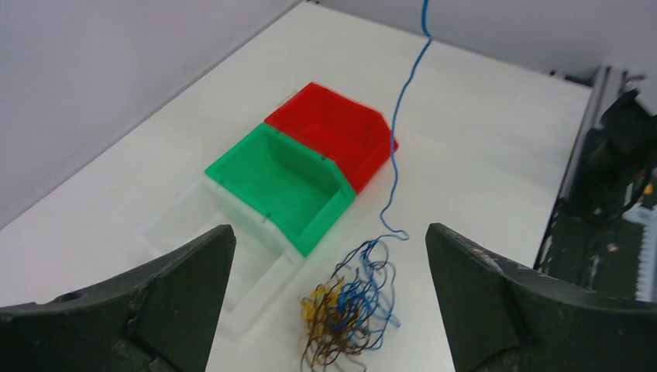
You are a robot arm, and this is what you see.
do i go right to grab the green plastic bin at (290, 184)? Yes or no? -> no
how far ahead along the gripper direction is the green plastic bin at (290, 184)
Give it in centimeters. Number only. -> 26.7
